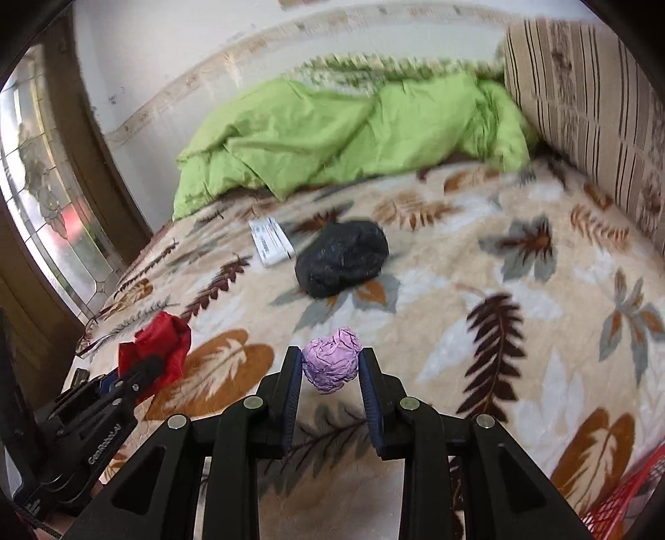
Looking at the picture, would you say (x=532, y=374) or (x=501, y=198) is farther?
(x=501, y=198)

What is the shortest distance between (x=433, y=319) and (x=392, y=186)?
0.354 m

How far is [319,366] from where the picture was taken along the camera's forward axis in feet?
0.383

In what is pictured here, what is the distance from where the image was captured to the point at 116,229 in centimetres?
81.9

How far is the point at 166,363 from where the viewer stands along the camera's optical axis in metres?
0.167

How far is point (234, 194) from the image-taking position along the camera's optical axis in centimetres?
67.8

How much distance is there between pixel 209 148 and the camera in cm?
56.5

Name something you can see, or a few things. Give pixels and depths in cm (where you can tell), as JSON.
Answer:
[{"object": "glass door", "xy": [54, 216]}, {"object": "crumpled purple paper ball", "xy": [331, 364], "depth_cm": 11.5}]

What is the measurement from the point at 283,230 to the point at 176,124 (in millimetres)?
863

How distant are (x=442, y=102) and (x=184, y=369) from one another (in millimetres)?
717

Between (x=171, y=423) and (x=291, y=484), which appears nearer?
(x=171, y=423)

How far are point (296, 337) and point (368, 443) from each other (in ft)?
0.447

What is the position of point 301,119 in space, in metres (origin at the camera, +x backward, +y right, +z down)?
(-0.515, -0.063, -0.400)

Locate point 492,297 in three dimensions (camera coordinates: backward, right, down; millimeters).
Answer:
(-221, 167, 11)

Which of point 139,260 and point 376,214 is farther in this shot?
point 139,260

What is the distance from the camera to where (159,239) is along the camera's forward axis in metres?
0.679

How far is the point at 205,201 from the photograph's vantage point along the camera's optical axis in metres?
0.673

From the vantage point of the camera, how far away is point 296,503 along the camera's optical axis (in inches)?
5.29
